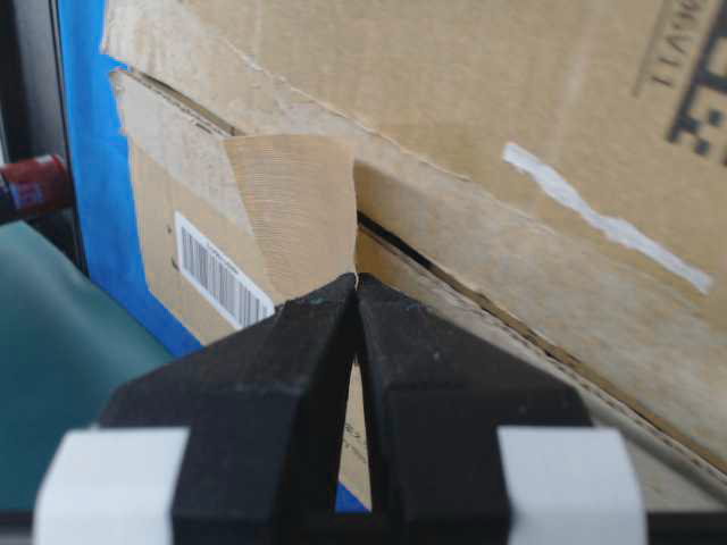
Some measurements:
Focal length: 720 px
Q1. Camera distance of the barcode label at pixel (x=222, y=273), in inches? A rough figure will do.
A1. 9

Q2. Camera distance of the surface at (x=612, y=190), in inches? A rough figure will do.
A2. 4

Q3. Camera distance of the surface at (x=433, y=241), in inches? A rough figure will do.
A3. 6

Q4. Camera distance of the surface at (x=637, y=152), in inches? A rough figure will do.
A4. 4

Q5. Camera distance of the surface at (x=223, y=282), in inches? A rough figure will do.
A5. 9

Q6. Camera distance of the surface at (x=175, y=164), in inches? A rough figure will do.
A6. 9

